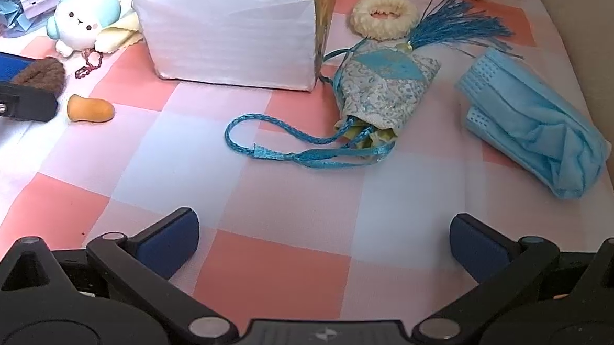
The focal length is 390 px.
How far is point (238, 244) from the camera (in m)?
0.147
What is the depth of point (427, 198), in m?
0.164
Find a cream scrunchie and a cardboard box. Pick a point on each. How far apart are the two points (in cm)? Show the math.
Cream scrunchie: pixel (401, 17), depth ≈ 24.0 cm
Cardboard box: pixel (238, 7), depth ≈ 17.1 cm
Offset across the image ≈ 8.9 cm
Depth offset = 24.0 − 17.1 = 6.9 cm
Straight-line distance = √(offset across the image² + depth offset²) = √(8.9² + 6.9²) = 11.3 cm
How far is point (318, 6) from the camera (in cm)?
17.3
